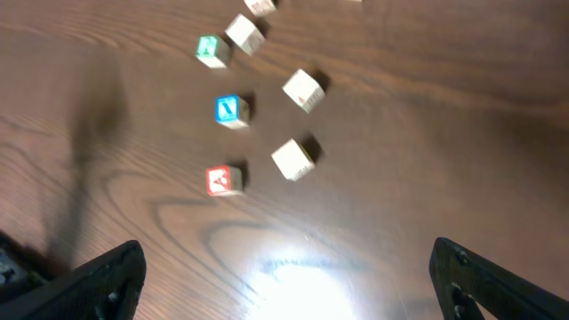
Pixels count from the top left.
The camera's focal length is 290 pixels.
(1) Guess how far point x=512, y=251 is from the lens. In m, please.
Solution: 0.249 m
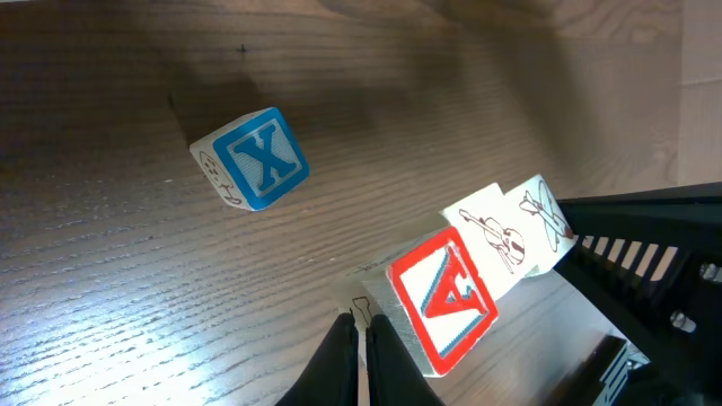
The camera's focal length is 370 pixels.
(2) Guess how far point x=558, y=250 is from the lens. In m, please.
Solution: 0.137 m
